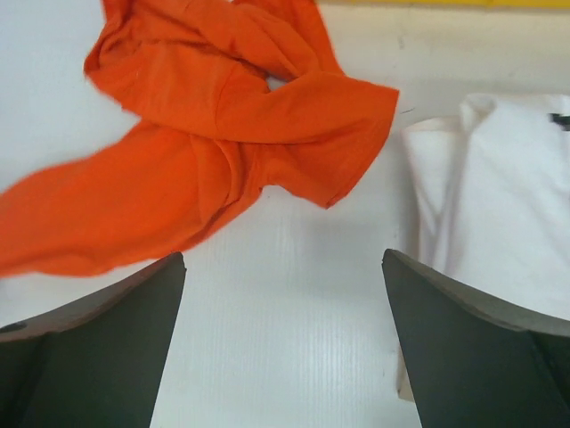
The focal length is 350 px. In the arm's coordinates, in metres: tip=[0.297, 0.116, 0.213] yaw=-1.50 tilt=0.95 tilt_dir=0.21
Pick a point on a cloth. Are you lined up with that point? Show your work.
Cloth: pixel (492, 164)
Where the gripper would land, going straight down: (324, 247)
Offset right in the image ≈ 0.123 m
Offset up in the image ≈ 0.059 m
Image right, in the arm's axes = (cos(yaw), sin(yaw)) = (cos(-1.50), sin(-1.50)) = (0.071, -0.997)
Image up, in the arm's axes = (-sin(yaw), cos(yaw)) = (0.997, 0.071)
Move = offset right × image right + offset up × image up = 0.123 × (0.071, -0.997) + 0.059 × (0.997, 0.071) = (0.068, -0.118) m
Goal = tip + move = (0.297, 0.116) + (0.068, -0.118) = (0.365, -0.002) m
Distance to move = √(0.068² + (-0.118)²) = 0.136 m
Lined up (within 0.02 m)? 0.136 ≥ 0.02, so no
